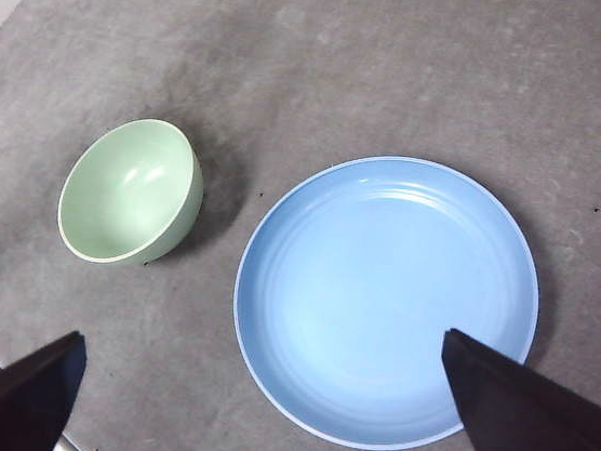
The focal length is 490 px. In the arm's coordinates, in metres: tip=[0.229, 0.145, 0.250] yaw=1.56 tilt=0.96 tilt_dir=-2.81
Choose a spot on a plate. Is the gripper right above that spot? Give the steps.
Plate: pixel (385, 301)
Where the gripper would land: (409, 438)
Gap right in the image ≈ -0.007 m
Gap up in the image ≈ 0.090 m
Image right, in the arm's axes = (cos(yaw), sin(yaw)) = (cos(1.56), sin(1.56)) = (0.011, 1.000)
Image up, in the arm's axes = (-sin(yaw), cos(yaw)) = (-1.000, 0.011)
Move = gap right × image right + gap up × image up = -0.007 × (0.011, 1.000) + 0.090 × (-1.000, 0.011) = (-0.090, -0.006) m
Target = tip + move = (0.229, 0.145) + (-0.090, -0.006) = (0.139, 0.139) m
Distance to move = √((-0.090)² + (-0.006)²) = 0.090 m
Lined up (within 0.02 m)? 0.090 ≥ 0.02, so no
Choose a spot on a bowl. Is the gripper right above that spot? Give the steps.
Bowl: pixel (131, 190)
Where the gripper would land: (409, 438)
Gap right in the image ≈ -0.230 m
Gap up in the image ≈ 0.226 m
Image right, in the arm's axes = (cos(yaw), sin(yaw)) = (cos(1.56), sin(1.56)) = (0.011, 1.000)
Image up, in the arm's axes = (-sin(yaw), cos(yaw)) = (-1.000, 0.011)
Move = gap right × image right + gap up × image up = -0.230 × (0.011, 1.000) + 0.226 × (-1.000, 0.011) = (-0.229, -0.228) m
Target = tip + move = (0.229, 0.145) + (-0.229, -0.228) = (0.000, -0.083) m
Distance to move = √((-0.229)² + (-0.228)²) = 0.323 m
Lined up (within 0.02 m)? 0.323 ≥ 0.02, so no
